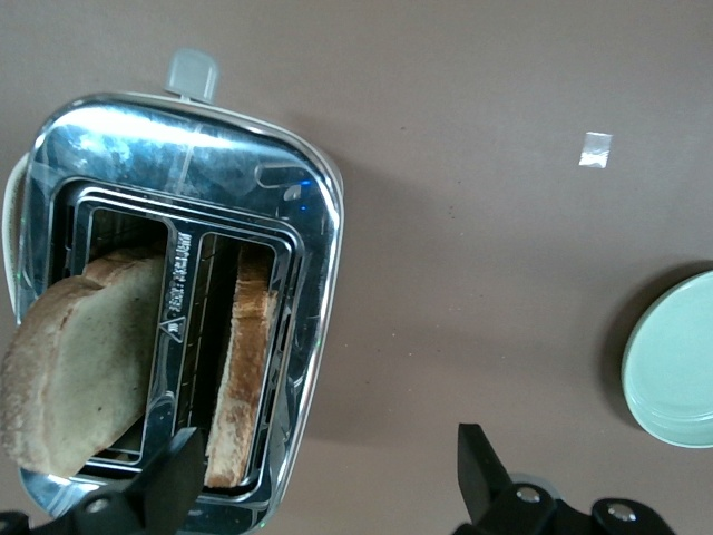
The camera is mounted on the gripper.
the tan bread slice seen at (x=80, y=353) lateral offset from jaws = 11 cm left
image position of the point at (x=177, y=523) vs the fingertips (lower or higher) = lower
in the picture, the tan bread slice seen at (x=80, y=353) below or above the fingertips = above
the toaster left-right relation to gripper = left
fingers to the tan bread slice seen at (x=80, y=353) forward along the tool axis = 3 cm
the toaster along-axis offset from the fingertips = 4 cm
